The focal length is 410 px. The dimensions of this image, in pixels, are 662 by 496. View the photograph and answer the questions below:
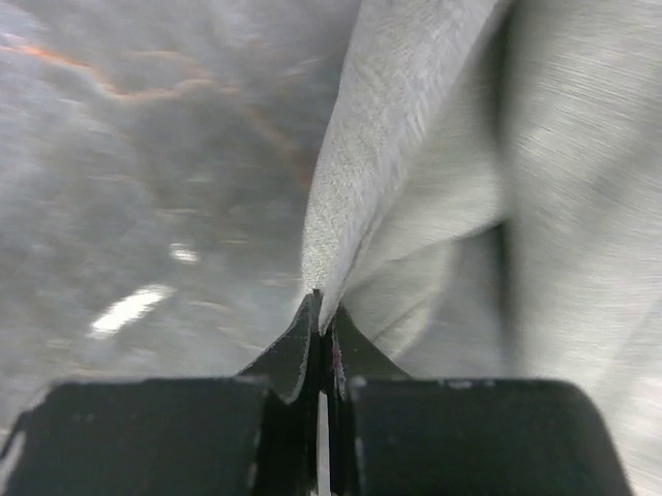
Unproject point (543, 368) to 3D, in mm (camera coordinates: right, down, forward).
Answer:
(89, 49, 166)

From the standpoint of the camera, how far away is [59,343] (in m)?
0.155

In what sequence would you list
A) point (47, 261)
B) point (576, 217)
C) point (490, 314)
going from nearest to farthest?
point (576, 217)
point (47, 261)
point (490, 314)

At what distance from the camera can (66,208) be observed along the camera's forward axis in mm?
160

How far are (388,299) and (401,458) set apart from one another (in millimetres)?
140

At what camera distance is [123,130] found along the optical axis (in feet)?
0.543

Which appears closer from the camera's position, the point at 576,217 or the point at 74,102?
the point at 576,217

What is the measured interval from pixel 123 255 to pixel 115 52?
86 mm

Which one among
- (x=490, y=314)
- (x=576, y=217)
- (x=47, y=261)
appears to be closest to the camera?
(x=576, y=217)

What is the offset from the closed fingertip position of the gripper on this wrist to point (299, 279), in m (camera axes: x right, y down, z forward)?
(-0.010, -0.008, 0.020)

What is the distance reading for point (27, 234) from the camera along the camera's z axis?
15.7 cm

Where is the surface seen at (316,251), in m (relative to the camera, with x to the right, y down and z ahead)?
(-0.005, 0.001, 0.158)

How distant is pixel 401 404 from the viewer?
32mm

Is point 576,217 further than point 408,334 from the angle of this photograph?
No

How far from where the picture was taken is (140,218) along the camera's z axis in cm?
16.3

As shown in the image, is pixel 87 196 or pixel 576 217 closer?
pixel 576 217

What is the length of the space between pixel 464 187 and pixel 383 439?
0.141 m

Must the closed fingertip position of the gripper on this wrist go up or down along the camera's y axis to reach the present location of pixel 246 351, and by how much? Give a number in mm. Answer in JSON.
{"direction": "down", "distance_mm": 21}

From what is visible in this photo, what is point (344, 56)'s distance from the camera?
18.1cm

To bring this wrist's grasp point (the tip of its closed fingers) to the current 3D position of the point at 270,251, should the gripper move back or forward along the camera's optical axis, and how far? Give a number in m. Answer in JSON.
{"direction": "forward", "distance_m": 0.020}

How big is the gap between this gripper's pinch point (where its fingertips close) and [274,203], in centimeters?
5.0

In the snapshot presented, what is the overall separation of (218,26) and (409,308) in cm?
14.7

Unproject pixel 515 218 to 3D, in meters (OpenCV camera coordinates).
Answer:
(0.074, -0.012, 0.159)

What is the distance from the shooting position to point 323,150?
172 millimetres

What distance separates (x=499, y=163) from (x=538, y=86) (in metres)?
0.030

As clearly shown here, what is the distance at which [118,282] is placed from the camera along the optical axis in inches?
6.30

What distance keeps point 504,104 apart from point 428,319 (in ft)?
0.294
